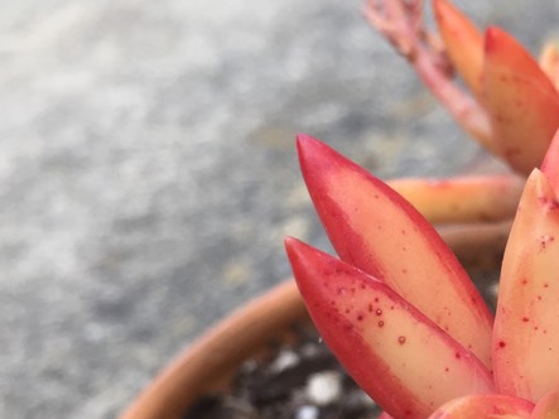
(1) What's the depth to the surface at (526, 224) in centimetres? Roughly is fine. Reply in plain English.
Solution: Looks like 18 cm.
(2) Pick the farther one: the surface at (496, 102) or the red succulent leaf at (544, 299). Reply in plain English.
Solution: Probably the surface at (496, 102).
(3) depth of the surface at (446, 386)
Use centimetres. Roughly is fine. Reply in plain English.
Solution: Roughly 18 cm.
(4) Work out how far the surface at (468, 324) is from the camera's viewpoint. Use centimetres. Roughly is fine. Reply in plain English.
Solution: Depth: 19 cm.
